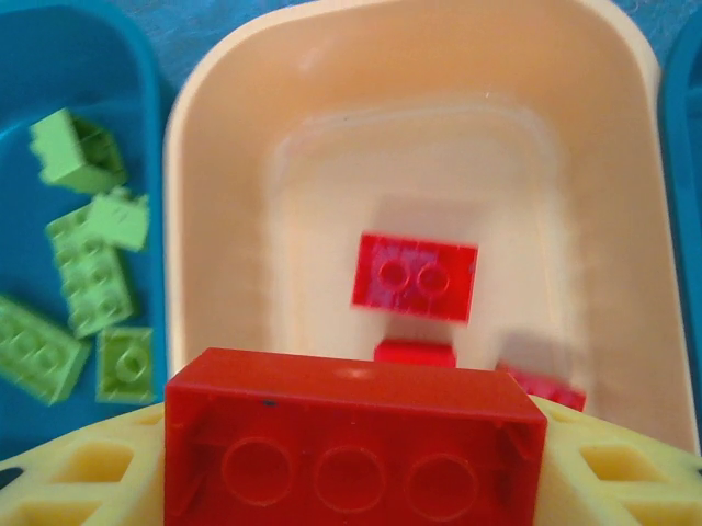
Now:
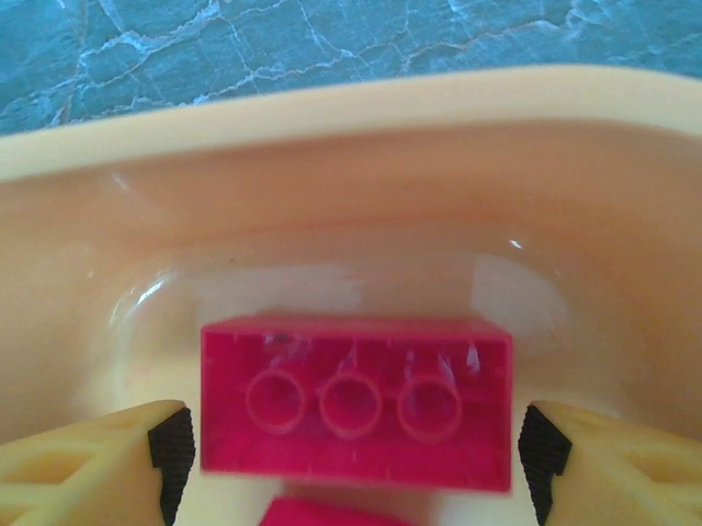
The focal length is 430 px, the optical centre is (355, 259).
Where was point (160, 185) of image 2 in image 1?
[350, 31]
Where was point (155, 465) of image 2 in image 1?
on the gripper
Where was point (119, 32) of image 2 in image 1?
[285, 4]
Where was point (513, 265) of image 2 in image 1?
[498, 106]
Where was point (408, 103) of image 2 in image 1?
out of view
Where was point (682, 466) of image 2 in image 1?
on the gripper
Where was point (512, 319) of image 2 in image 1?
[499, 137]
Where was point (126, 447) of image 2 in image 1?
on the gripper
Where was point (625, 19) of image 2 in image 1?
out of view
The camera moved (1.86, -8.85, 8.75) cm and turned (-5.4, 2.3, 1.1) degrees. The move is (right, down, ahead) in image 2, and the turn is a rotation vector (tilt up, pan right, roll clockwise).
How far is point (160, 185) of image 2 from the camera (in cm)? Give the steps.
Same point in image 1: (350, 31)
Lens distortion: small
With the camera's turn undone = (350, 31) rotated by (5.4, -2.3, -1.1) degrees = (327, -24)
Disparity in y = -24 − 185 = -209 px
Pixels from centre = -24 − 259 = -283 px
Depth = (focal length × move down − pixels from centre × move ahead) / disparity = (430 × (-8.85) − (-283) × 8.75) / (-209) = (-3805.5 − (-2476.25)) / (-209) = -1329.25 / (-209) = 6.4 cm
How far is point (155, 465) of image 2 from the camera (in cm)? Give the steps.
Same point in image 1: it moves with the camera, so can't triangulate
Estimated depth ≈ 7.7 cm
